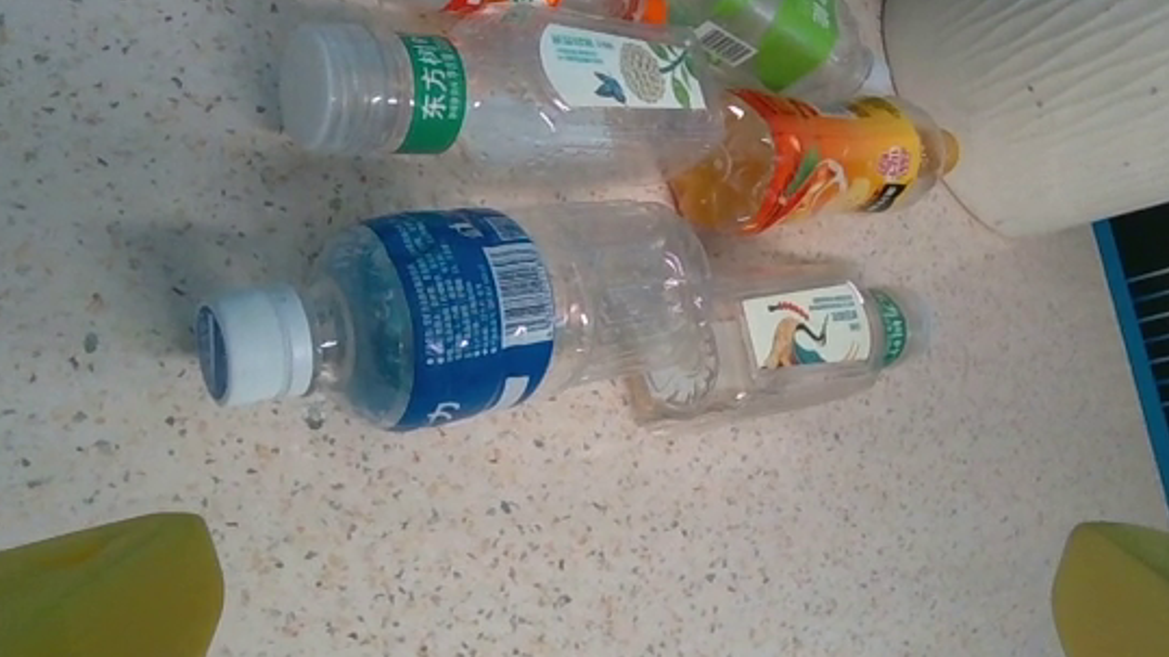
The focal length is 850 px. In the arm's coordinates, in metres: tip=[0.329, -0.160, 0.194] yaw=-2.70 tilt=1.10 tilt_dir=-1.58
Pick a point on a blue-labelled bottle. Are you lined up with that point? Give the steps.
Blue-labelled bottle: at (439, 319)
Going straight down, the gripper lands at: (189, 614)
Offset right in the picture ~ 0.031 m
Offset up in the picture ~ 0.072 m
Picture right, in the arm's axes = (cos(yaw), sin(yaw)) = (cos(-2.70), sin(-2.70)) = (-0.904, -0.427)
Picture up, in the arm's axes = (-sin(yaw), cos(yaw)) = (0.427, -0.904)
Move = offset right * picture right + offset up * picture up = 0.031 * (-0.904, -0.427) + 0.072 * (0.427, -0.904) = (0.003, -0.078) m
Target = tip + move = (0.329, -0.160) + (0.003, -0.078) = (0.332, -0.238) m
Distance to move = sqrt(0.003**2 + (-0.078)**2) = 0.078 m
Lined up (within 0.02 m)? 0.078 >= 0.02, so no
